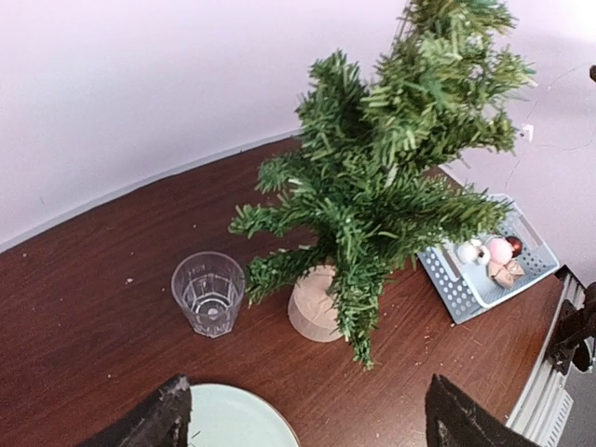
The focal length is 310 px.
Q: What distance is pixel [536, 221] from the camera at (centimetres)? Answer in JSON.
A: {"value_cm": 65.4}
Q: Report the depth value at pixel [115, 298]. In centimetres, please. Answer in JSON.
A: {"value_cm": 38.0}
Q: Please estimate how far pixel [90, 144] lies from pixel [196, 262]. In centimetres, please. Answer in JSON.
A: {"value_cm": 29.3}
